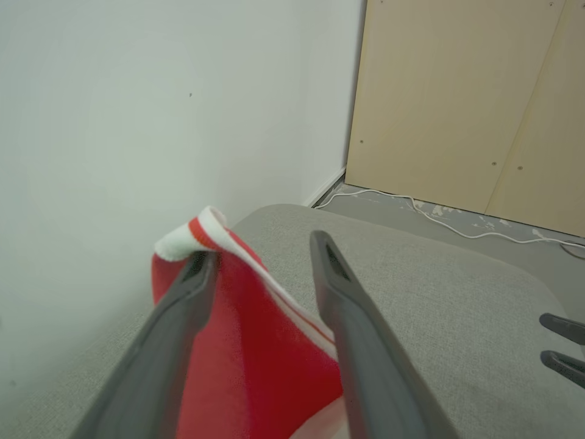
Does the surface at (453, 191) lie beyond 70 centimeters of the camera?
yes
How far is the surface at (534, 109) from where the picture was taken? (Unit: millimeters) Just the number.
949
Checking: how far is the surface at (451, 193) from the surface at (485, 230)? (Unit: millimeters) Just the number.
171
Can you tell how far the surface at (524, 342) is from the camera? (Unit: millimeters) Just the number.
359
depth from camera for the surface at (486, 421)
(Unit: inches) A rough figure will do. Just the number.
11
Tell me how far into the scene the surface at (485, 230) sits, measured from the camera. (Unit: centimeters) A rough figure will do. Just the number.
113
